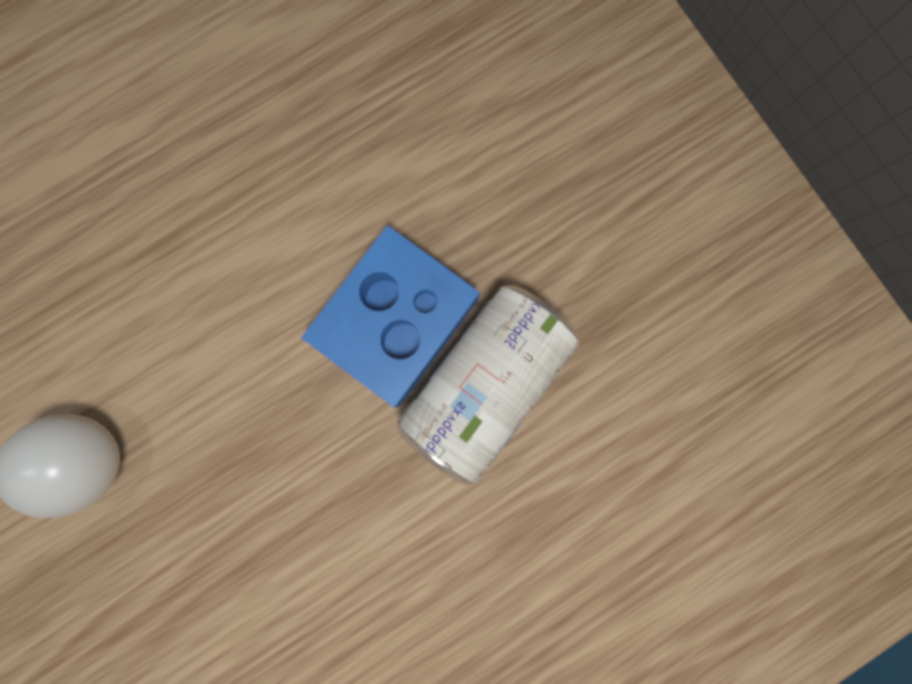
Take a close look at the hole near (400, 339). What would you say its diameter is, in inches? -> 1.1 inches.
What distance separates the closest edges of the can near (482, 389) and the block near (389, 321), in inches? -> 0.3 inches.
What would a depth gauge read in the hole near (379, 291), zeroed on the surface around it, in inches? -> 1.1 inches.
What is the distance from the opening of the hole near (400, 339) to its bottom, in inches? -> 0.9 inches.
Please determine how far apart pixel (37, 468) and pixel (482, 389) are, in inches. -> 10.7 inches.
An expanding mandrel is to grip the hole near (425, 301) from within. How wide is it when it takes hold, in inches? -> 0.6 inches.
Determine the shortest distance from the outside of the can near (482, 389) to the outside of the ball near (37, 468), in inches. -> 7.5 inches.
